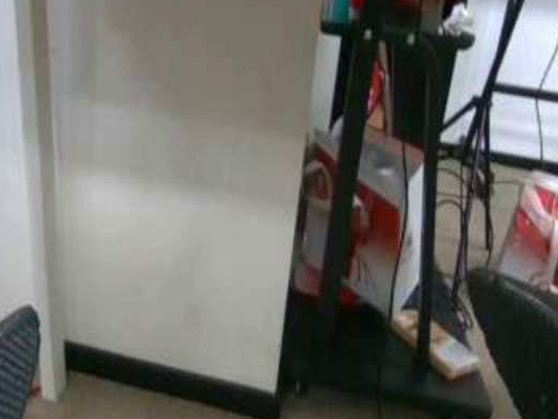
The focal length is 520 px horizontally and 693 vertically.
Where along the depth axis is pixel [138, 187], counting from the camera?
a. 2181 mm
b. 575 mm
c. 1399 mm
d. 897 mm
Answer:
d
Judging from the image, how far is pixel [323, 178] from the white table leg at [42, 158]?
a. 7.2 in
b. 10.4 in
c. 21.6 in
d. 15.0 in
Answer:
c
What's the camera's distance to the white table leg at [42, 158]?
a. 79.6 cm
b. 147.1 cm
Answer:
a
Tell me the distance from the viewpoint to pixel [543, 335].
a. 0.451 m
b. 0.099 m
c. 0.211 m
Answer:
b
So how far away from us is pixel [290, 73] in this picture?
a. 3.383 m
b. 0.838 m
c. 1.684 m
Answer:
b
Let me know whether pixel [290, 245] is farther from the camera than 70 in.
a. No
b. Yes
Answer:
a
